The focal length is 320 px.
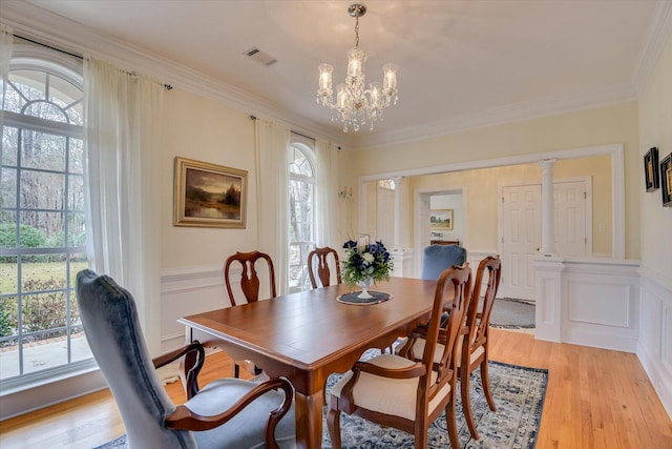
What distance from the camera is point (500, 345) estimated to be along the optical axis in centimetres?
357

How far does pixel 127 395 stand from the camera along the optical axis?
1006 millimetres

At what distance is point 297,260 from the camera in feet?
14.4

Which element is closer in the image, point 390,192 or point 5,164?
point 5,164

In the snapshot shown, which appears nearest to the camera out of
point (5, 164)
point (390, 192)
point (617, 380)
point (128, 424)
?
point (128, 424)

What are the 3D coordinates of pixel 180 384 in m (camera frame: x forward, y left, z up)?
(2.64, 1.27, -1.30)

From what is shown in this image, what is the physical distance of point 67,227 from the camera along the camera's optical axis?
2480 mm

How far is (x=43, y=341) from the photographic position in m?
2.38

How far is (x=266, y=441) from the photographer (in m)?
1.20

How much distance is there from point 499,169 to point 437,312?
540 cm

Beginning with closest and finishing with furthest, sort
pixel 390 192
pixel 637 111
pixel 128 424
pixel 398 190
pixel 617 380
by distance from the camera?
1. pixel 128 424
2. pixel 617 380
3. pixel 637 111
4. pixel 398 190
5. pixel 390 192

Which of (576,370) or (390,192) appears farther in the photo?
(390,192)

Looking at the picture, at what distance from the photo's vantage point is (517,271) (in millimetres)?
5750

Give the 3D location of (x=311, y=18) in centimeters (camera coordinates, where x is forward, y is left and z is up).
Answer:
(229, 17, 145)

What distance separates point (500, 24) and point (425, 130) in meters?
2.21

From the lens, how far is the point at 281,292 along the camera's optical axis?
386cm

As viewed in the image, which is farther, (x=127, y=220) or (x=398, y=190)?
(x=398, y=190)

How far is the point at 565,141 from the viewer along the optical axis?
367 centimetres

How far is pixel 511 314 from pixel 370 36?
4.26 meters

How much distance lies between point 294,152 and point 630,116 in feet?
12.5

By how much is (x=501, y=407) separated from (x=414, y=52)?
9.19ft

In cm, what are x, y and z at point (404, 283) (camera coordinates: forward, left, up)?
(293, -62, -53)

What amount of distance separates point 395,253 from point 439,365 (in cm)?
372
